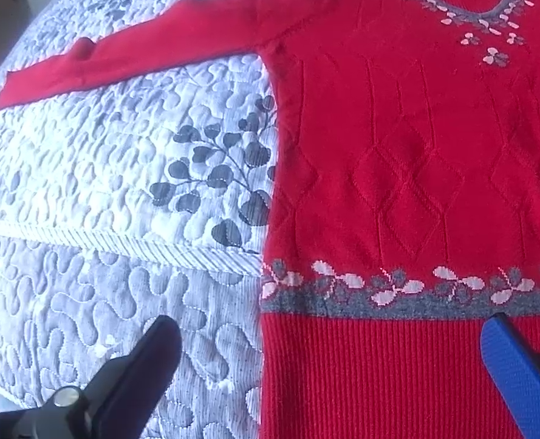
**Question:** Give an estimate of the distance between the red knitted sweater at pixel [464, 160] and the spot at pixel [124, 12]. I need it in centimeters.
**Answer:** 50.5 cm

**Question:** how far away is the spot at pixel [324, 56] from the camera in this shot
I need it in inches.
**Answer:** 12.7 in

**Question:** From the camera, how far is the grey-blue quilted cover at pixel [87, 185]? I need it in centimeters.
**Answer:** 31.1 cm

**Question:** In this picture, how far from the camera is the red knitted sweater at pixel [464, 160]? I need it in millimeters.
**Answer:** 242 mm

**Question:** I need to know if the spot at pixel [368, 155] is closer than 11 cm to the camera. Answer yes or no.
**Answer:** no

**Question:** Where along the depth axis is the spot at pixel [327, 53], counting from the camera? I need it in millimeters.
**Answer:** 325 mm

